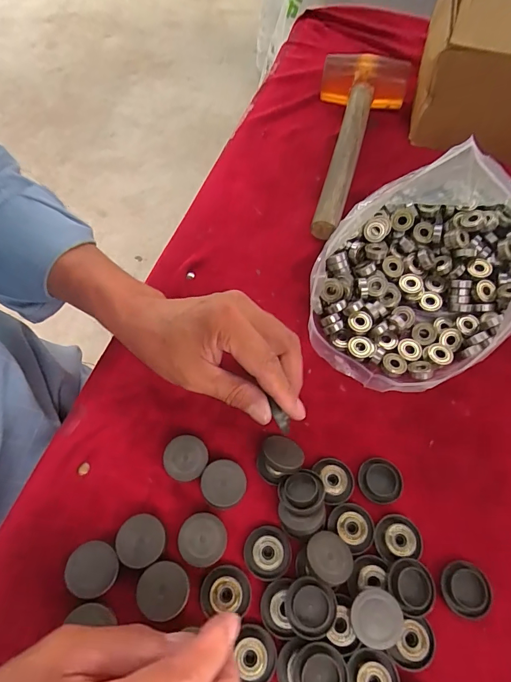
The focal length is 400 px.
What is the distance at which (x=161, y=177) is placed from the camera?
1466mm

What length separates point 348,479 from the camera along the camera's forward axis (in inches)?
11.86

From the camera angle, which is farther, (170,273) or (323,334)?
(170,273)

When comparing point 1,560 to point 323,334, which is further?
point 323,334

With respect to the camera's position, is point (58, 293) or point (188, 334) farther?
point (58, 293)

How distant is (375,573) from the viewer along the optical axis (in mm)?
271

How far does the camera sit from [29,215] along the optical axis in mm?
326

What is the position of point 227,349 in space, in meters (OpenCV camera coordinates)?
(-0.018, 0.006, 0.267)

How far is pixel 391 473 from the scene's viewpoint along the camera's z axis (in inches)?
11.99

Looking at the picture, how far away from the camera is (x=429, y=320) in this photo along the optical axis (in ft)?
1.212

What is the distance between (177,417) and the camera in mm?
330

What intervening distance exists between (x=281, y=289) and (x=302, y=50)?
1.451 ft

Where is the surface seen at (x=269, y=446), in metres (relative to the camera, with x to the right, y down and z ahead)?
(0.011, 0.081, 0.305)

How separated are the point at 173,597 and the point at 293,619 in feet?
0.259

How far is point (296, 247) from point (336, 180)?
3.21 inches

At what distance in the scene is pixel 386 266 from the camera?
0.376 m

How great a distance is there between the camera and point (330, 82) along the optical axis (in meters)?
0.509

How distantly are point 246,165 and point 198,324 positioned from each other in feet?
0.930

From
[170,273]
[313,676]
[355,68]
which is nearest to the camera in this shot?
[313,676]

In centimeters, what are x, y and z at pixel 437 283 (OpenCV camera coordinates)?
(17.6, -5.5, 38.6)

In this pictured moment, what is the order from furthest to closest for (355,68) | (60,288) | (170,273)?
1. (355,68)
2. (170,273)
3. (60,288)

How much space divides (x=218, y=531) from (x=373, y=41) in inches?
28.25

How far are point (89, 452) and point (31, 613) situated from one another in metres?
0.106
